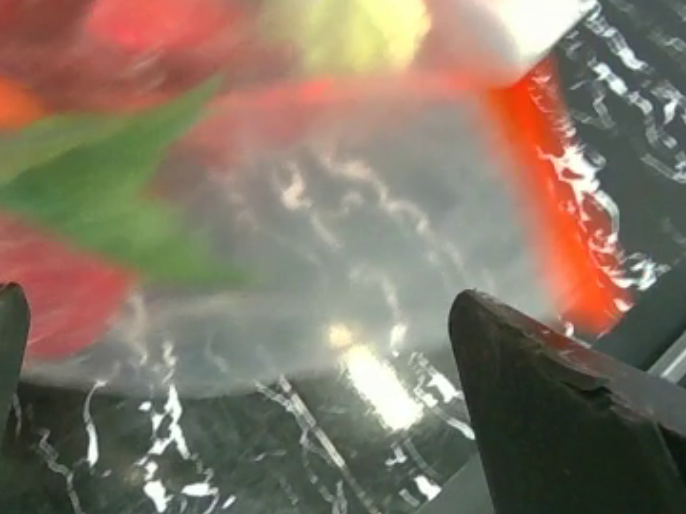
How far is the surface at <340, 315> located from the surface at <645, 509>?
The distance of the surface at <340, 315> from the surface at <645, 509> is about 34.6 cm.
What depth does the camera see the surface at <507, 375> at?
The photo places the surface at <507, 375> at a depth of 12.4 cm.
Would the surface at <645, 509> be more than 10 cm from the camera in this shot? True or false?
false
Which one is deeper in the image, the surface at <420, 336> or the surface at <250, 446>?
Between the surface at <250, 446> and the surface at <420, 336>, the object deeper in the scene is the surface at <420, 336>.
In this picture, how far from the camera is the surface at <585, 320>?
As far as I can tell, the surface at <585, 320> is 49.1 cm from the camera.
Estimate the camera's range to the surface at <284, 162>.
The surface at <284, 162> has a depth from the camera of 44.9 cm.
